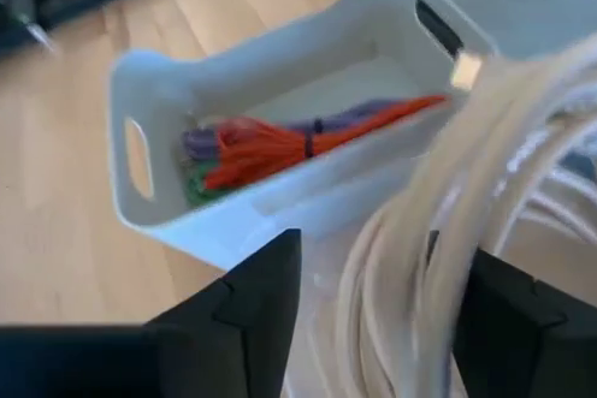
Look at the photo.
> Am I, at my fingertips, closer than 10cm to the white bin seen at (355, 54)?
(1) No (2) Yes
(1) No
